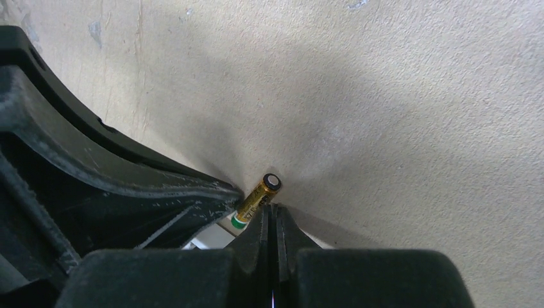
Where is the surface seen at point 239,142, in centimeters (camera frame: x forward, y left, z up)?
(15.5, 2.1, 0.9)

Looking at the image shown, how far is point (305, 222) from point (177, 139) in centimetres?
10.0

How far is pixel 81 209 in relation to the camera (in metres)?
0.092

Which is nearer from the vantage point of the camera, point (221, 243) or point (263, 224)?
point (263, 224)

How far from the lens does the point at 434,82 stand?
97mm

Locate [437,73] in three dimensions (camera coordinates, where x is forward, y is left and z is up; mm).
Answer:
(96, -56, 29)

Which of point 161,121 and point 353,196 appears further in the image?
point 161,121

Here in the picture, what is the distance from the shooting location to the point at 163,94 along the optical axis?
0.581 ft

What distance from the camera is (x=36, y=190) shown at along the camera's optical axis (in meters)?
0.070

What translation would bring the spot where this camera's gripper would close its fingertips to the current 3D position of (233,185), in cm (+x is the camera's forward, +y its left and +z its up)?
(2.0, 2.5, 1.0)

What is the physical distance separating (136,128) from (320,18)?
15.7cm

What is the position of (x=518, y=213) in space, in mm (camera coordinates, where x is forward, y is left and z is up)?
(95, -84, -19)

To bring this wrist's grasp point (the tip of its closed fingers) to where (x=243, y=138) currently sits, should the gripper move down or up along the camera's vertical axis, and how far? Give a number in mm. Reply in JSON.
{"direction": "up", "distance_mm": 36}

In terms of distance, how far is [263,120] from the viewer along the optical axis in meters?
0.141

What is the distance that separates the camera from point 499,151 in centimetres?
9.3

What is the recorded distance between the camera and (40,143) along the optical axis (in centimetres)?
6.2

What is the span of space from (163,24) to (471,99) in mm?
157

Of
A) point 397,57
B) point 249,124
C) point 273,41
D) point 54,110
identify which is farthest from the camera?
point 249,124

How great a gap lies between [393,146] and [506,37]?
48mm

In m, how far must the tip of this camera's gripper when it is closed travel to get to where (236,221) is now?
0.032

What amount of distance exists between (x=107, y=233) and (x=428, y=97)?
0.131m

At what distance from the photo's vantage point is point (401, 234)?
0.120 meters

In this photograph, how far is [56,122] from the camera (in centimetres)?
7.3

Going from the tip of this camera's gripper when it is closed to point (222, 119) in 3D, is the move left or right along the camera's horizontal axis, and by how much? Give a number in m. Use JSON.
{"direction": "left", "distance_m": 0.029}

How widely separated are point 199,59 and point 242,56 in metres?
0.030

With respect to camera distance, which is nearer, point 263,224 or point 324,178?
point 263,224

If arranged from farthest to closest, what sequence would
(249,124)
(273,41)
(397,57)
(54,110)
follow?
(249,124) > (273,41) > (397,57) > (54,110)
